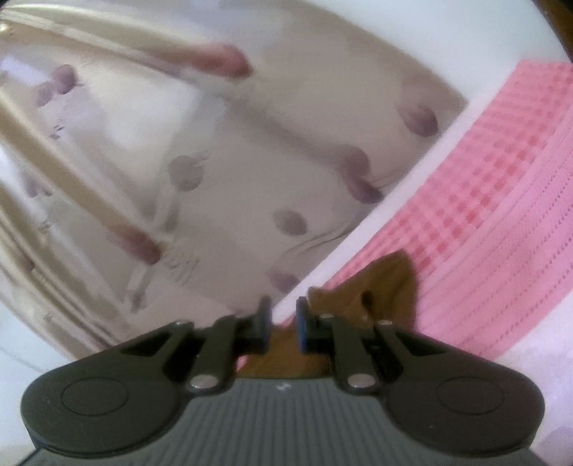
am i right that point column 220, row 269 is further from camera than point column 268, row 386
Answer:
Yes
Is point column 188, row 237 further back in the scene than point column 404, row 31?
Answer:
Yes
Need depth of point column 285, row 319 from the camera. Report lengths in millimetres. Answer in a sentence.
Answer:
In camera coordinates, point column 285, row 319 has a depth of 516 millimetres.
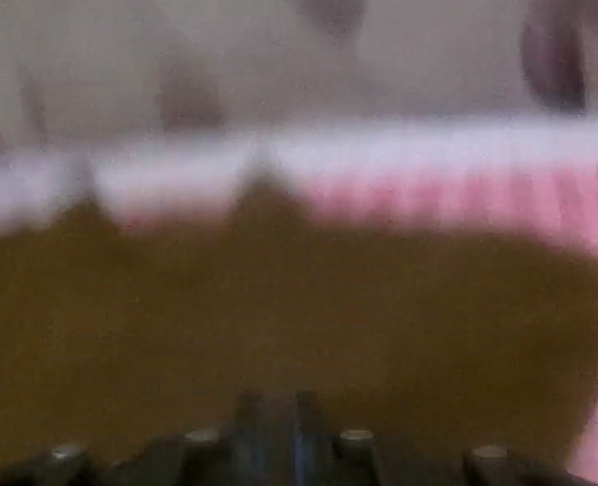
am i right that point column 313, row 11 is further from camera than point column 551, row 198
Answer:
Yes
Need depth of point column 2, row 122 from the camera. Report lengths in millimetres. Answer in a sentence.
Answer:
In camera coordinates, point column 2, row 122 has a depth of 530 millimetres.
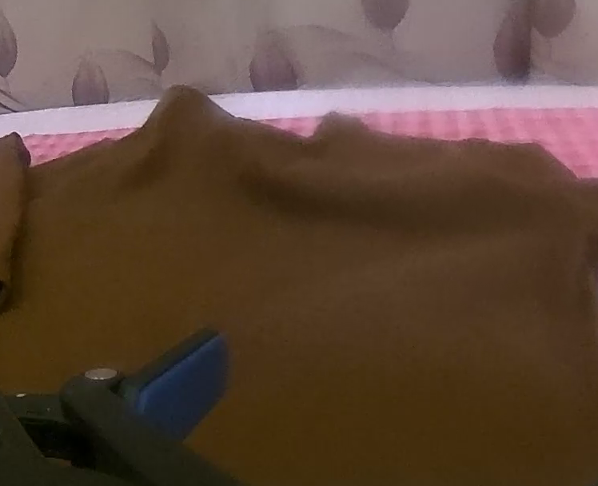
am i right that point column 121, row 428 is further from camera than point column 374, row 417
Answer:
No
Need depth of point column 96, row 312 from the camera. Report lengths in millimetres. Answer in a sentence.
Answer:
In camera coordinates, point column 96, row 312 has a depth of 366 millimetres.
